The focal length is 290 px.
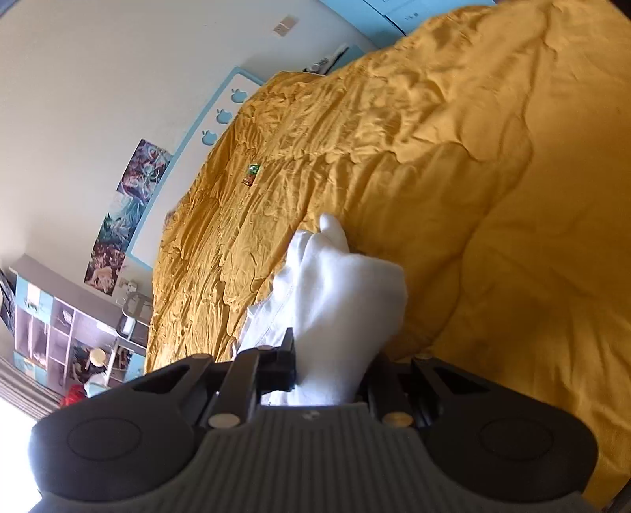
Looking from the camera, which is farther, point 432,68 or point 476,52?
point 432,68

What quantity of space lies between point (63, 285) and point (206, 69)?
1986 mm

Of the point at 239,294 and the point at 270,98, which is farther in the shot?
the point at 270,98

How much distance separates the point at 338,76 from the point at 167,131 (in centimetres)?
140.1

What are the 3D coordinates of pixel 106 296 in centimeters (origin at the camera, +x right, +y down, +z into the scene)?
(-171.6, 25.7, 201.9)

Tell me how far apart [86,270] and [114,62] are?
1.626m

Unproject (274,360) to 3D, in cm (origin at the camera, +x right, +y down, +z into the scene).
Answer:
(-1.3, 3.3, 9.7)

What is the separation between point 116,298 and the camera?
2.055m

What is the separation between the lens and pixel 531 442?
0.040 metres

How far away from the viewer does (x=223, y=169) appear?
1574 millimetres

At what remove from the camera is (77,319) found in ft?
6.028

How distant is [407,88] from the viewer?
353 mm

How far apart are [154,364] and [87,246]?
141.5 centimetres

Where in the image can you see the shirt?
[347, 296]

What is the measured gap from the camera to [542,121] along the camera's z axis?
0.129m

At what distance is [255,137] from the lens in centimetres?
145.6

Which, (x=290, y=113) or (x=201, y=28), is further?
(x=201, y=28)

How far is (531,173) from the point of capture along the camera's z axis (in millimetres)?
131
